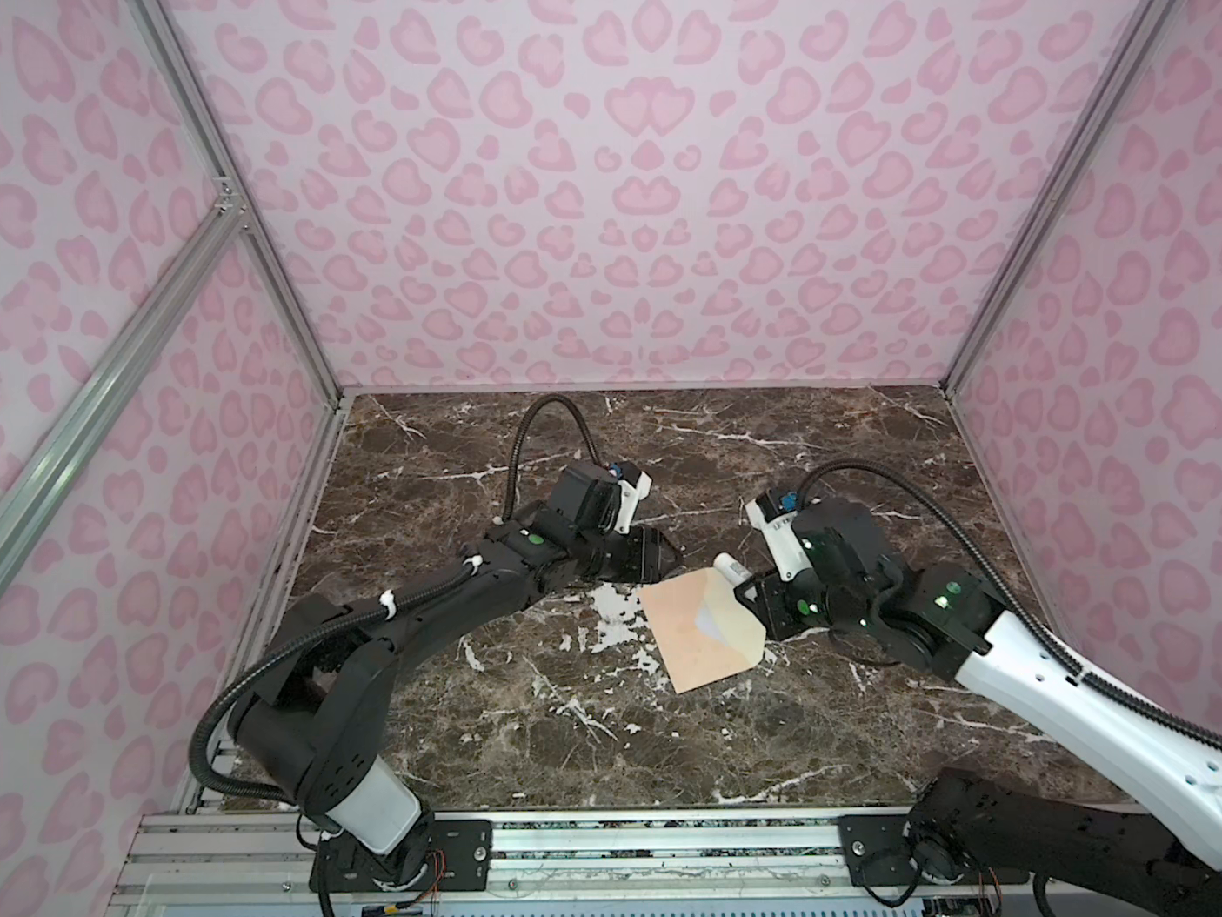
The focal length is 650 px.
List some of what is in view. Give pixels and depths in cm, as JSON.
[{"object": "aluminium frame diagonal bar", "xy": [202, 251], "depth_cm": 85.4}]
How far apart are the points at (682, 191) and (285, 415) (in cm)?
76.7
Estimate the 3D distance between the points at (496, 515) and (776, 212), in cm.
64.8
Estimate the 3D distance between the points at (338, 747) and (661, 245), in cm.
84.5
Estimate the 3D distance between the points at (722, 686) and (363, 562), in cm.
56.5
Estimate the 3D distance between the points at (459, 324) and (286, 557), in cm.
48.2
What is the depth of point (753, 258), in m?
1.071
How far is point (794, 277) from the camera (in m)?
1.091
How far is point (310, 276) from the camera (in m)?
1.083
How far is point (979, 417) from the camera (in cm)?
120.8
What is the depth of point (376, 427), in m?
1.185
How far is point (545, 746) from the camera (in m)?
0.829
